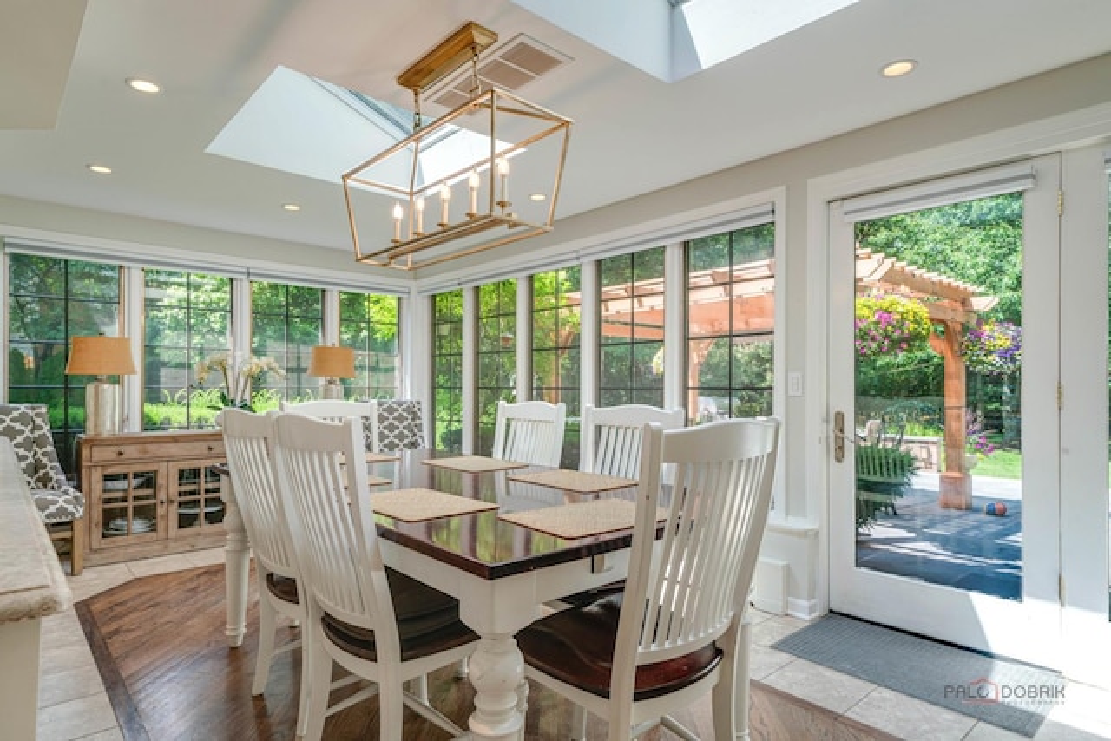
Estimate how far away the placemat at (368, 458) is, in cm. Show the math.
Edges: (340, 456), (399, 458)
Actual size ≈ 27.5 cm
Apparent size = √((399 - 340)² + (458 - 456)²) = 59 px
Focal length ≈ 620 px
Depth = focal length × actual size / apparent size = 620 × 27.5 / 59 = 289.0 cm
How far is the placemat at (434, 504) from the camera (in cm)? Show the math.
Edges: (371, 504), (497, 505)
Actual size ≈ 37.4 cm
Apparent size = √((497 - 371)² + (505 - 504)²) = 126 px
Depth = focal length × actual size / apparent size = 620 × 37.4 / 126 = 184.0 cm
